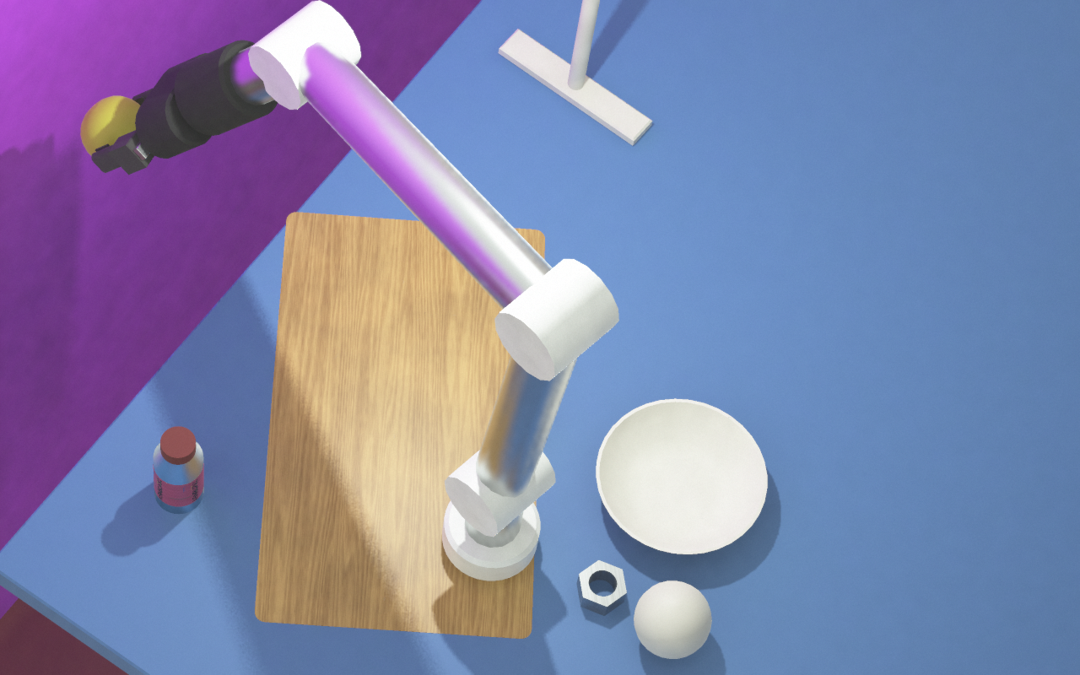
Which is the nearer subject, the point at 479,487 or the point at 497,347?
the point at 479,487

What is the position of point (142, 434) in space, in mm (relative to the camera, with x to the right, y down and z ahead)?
(-350, 85, 2753)

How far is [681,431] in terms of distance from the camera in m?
2.790

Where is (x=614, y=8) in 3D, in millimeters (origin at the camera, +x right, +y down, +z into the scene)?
(72, -317, 3017)

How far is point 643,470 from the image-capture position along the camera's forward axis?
9.111 ft

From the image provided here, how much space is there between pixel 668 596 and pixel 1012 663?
31.8cm

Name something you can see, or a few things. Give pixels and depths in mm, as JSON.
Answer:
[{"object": "ball", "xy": [672, 619], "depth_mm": 2645}, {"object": "nut", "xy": [606, 575], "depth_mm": 2717}]

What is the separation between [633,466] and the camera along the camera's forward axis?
2776mm

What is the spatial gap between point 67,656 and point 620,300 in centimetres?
109.3

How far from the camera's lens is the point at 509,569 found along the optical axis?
2.699 meters

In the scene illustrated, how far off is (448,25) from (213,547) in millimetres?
1330

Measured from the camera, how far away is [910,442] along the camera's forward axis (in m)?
2.820

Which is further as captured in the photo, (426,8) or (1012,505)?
(426,8)

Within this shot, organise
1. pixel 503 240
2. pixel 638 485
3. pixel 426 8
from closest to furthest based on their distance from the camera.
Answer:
pixel 503 240
pixel 638 485
pixel 426 8

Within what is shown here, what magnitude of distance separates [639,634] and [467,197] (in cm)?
45.7

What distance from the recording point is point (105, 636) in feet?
8.722

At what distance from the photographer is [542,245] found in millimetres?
2883

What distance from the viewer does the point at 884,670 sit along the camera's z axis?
8.893 ft
